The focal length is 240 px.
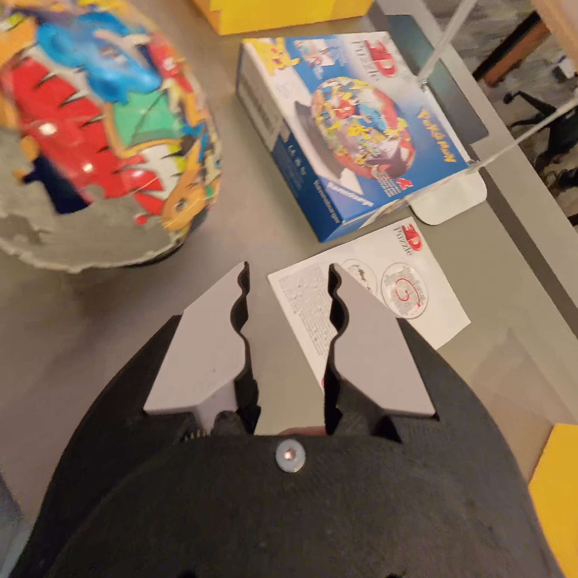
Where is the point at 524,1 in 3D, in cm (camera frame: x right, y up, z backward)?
(259.4, 316.0, -267.0)

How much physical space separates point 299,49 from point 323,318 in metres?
0.26

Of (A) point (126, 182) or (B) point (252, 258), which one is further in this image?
(B) point (252, 258)

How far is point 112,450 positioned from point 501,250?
465 mm

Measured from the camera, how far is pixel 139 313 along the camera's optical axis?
184 mm

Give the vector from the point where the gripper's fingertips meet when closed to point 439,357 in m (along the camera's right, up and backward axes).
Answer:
(0.047, -0.037, 0.076)

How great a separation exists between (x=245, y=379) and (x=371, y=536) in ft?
0.14

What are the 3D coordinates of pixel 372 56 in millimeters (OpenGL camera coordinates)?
(93, 258, -269)

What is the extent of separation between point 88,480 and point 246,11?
401mm

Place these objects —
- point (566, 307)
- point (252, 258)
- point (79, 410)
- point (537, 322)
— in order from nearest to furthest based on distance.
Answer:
1. point (79, 410)
2. point (252, 258)
3. point (537, 322)
4. point (566, 307)

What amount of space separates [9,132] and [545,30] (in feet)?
9.27

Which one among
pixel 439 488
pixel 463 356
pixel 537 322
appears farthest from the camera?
pixel 537 322

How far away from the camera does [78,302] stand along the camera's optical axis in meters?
0.17

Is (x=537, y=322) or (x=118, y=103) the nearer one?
(x=118, y=103)

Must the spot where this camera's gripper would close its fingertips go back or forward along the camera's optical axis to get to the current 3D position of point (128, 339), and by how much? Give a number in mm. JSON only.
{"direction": "forward", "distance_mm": 25}

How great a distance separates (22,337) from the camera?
159 millimetres

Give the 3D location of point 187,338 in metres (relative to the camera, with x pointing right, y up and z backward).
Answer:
(-0.035, -0.017, -0.082)

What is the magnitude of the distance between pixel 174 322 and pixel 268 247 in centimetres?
15.4

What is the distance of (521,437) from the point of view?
27.6 cm

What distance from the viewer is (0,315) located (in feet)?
0.52

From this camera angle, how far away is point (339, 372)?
7.1cm

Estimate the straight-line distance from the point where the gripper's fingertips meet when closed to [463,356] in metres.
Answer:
0.25

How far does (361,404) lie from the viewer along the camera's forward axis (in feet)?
0.22

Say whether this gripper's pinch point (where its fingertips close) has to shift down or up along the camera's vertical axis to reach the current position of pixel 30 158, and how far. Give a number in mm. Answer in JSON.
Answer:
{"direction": "up", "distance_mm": 30}

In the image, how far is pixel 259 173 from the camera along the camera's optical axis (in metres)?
0.25

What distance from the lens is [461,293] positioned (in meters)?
0.30
